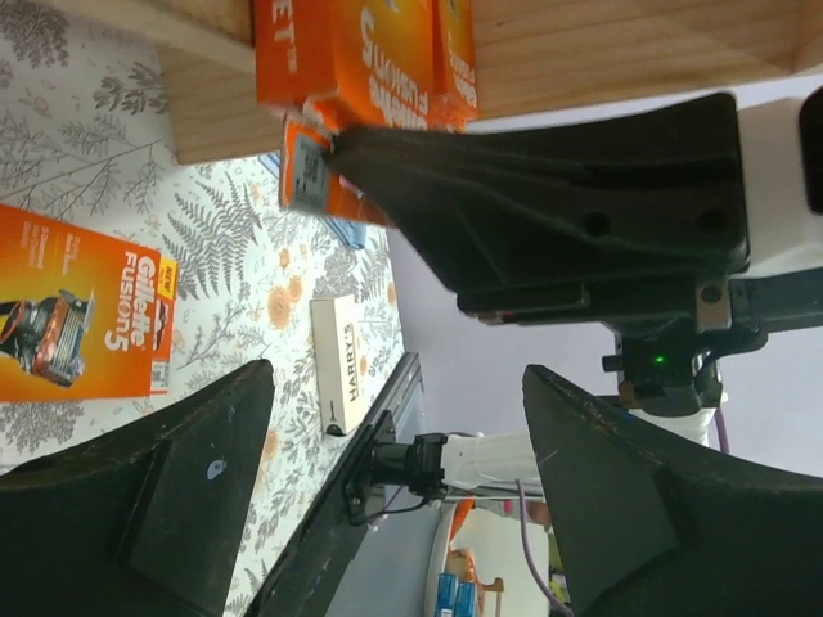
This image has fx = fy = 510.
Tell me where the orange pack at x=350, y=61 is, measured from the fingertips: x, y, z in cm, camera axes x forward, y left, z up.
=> [-1.6, 1.2, 8.5]
